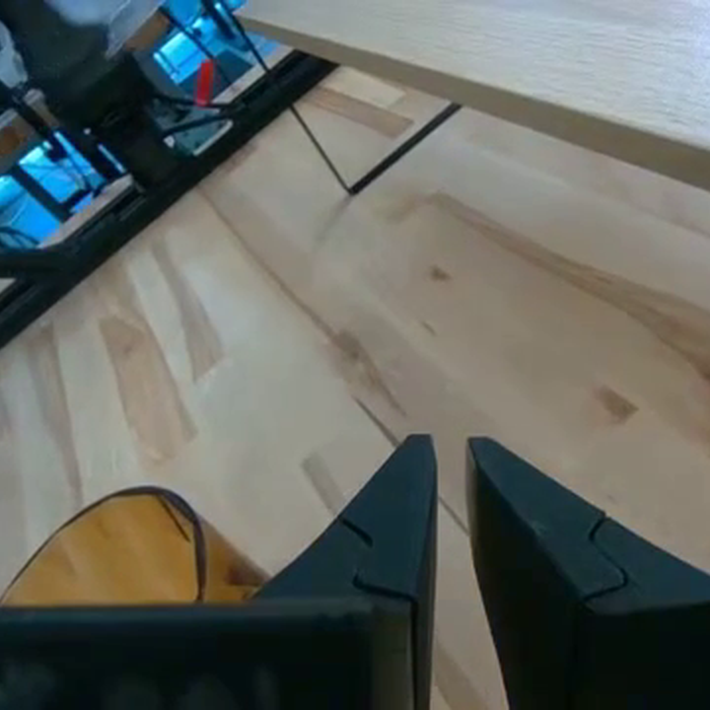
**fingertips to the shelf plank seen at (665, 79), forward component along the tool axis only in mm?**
about 63 mm

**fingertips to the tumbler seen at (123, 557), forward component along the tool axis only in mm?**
about 75 mm

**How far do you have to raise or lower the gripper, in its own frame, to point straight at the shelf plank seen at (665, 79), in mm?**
63 mm up

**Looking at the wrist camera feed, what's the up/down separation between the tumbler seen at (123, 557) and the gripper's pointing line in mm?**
79 mm down

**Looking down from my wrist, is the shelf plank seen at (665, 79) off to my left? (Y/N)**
N

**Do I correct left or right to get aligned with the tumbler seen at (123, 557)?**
left

